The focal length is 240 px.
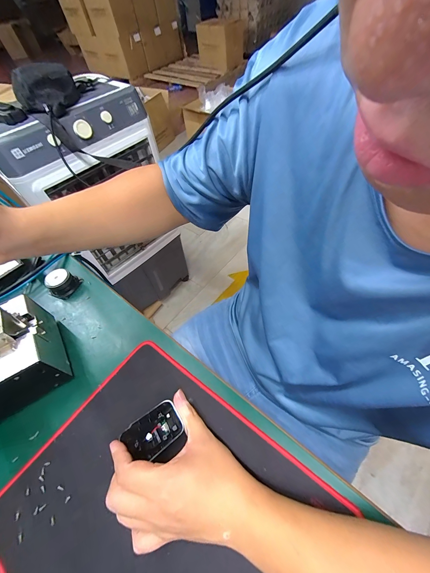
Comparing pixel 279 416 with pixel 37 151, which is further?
pixel 37 151

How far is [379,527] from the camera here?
0.210 metres

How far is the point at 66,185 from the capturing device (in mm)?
630

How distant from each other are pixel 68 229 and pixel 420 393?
15.49 inches

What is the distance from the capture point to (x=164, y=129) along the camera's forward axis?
2087 mm

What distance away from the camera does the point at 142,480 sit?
21.8 centimetres

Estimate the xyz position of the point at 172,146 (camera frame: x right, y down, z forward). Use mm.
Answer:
(-409, -1340, 2298)

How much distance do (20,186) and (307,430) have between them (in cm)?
80.7

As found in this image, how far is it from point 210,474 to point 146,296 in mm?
970

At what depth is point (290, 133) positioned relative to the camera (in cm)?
23.4

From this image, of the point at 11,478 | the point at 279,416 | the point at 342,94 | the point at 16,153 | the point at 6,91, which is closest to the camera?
the point at 342,94

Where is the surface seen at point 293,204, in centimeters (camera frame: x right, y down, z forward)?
(8.7, -9.0, 26.1)

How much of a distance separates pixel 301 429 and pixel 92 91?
37.83 inches

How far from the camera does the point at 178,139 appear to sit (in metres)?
2.318

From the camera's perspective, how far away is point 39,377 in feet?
1.004

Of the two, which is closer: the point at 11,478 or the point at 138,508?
the point at 138,508

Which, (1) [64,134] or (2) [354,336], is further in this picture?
(1) [64,134]

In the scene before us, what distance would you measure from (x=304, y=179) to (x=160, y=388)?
1.088ft

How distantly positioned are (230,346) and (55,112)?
2.273ft

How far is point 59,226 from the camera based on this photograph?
267mm

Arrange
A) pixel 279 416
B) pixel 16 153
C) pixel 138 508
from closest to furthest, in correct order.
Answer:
pixel 138 508
pixel 279 416
pixel 16 153

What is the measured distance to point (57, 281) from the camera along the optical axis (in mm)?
435

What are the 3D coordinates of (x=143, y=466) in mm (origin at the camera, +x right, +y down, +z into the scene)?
(-69, 175, 227)
